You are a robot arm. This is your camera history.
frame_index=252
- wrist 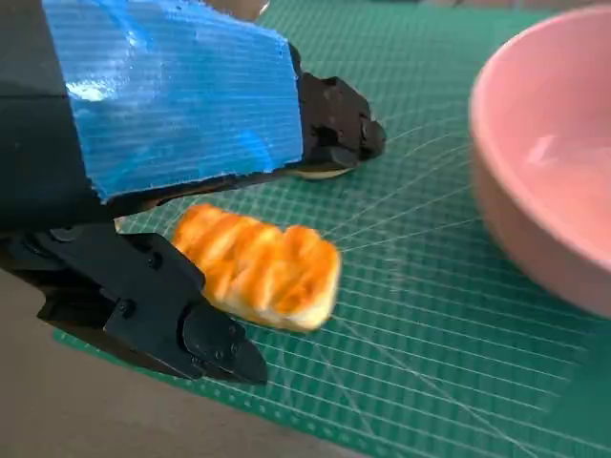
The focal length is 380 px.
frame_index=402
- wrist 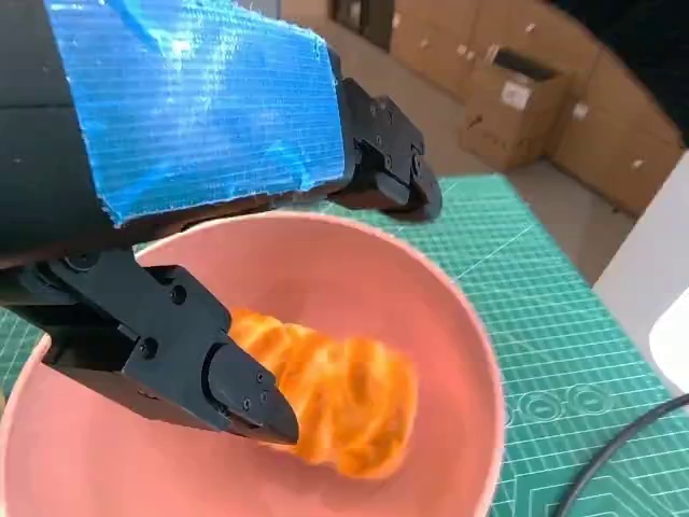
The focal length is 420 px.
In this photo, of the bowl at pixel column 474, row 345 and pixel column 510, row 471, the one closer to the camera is the bowl at pixel column 474, row 345.
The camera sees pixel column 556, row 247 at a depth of 388 millimeters.
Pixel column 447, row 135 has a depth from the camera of 1915 millimeters.
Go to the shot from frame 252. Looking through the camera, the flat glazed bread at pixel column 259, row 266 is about 215 millimeters away.
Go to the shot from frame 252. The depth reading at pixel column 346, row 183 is 288 millimeters.
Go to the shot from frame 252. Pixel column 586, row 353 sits 208 millimeters from the camera.
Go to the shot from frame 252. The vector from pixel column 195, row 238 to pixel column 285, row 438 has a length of 124 millimeters.
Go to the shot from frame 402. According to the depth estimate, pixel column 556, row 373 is 292 millimeters from the camera.
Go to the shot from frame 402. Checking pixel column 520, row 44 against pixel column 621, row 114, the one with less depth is pixel column 621, row 114.
